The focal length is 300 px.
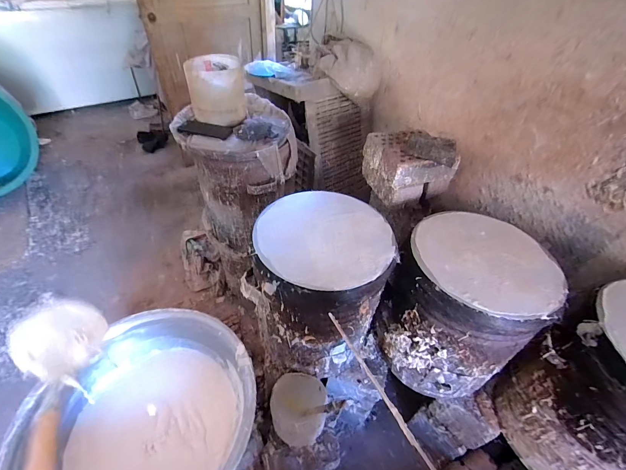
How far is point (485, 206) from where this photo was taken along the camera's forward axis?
1177mm

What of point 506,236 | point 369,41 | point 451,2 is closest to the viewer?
point 506,236

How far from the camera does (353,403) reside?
1.103m

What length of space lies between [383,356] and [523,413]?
0.407 m

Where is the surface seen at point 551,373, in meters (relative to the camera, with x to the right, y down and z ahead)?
(0.588, 0.342, 0.732)

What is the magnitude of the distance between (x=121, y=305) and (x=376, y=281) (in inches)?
58.20

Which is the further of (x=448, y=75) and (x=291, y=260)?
(x=448, y=75)

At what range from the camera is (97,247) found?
6.101ft

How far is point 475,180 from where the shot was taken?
1.179 meters

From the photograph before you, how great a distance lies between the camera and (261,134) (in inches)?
40.75

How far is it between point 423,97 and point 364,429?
54.13 inches

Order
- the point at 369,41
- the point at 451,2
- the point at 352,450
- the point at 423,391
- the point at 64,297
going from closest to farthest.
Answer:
the point at 423,391
the point at 451,2
the point at 352,450
the point at 369,41
the point at 64,297

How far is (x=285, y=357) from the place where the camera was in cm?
95.1

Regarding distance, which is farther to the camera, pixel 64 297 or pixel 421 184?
pixel 64 297

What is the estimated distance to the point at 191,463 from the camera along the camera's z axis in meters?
0.735

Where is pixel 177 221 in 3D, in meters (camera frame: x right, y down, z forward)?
(-0.925, -0.093, 2.069)

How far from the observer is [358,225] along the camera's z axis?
2.754 feet

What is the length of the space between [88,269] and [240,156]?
54.61 inches

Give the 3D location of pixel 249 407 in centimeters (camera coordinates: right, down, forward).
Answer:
(-14.8, 40.4, 70.6)

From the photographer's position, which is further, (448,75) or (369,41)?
(369,41)

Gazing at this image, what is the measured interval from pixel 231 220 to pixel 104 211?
1.463 m

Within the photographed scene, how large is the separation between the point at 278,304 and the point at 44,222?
204.4 centimetres

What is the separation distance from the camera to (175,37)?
78.67 inches
